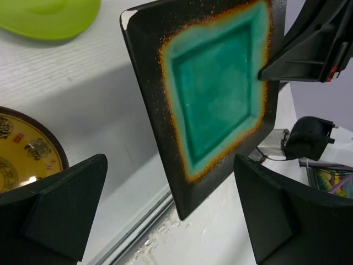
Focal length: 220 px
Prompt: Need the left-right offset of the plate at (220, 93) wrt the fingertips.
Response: right by 51 mm

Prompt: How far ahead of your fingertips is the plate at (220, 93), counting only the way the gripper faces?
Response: 93 mm

